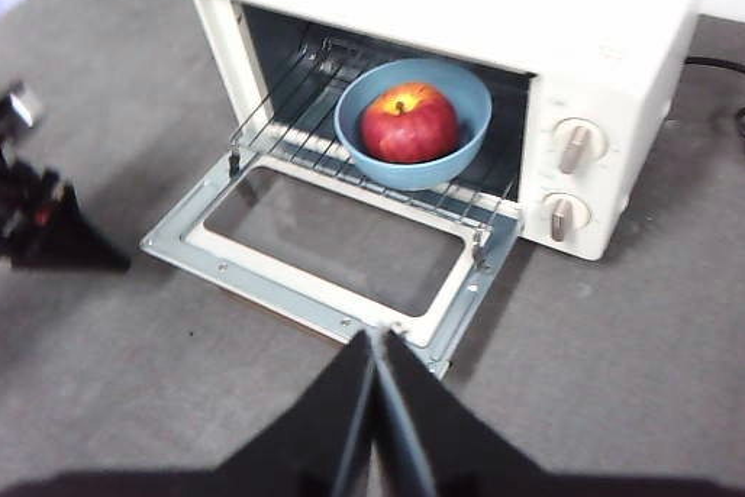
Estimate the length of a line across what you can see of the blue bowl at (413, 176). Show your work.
Actual size ≈ 11.7 cm
Edges: (346, 88), (476, 153)
Size in pixels = √((476 − 346)² + (153 − 88)²) = 145 px
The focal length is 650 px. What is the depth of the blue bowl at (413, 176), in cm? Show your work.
Distance from the camera = focal length × actual size / size in pixels = 650 × 11.7 / 145 = 52.4 cm
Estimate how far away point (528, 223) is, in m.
0.537
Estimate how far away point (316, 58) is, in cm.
63.8
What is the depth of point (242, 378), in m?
0.526
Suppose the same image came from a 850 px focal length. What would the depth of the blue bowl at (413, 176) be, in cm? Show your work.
Distance from the camera = focal length × actual size / size in pixels = 850 × 11.7 / 145 = 68.6 cm
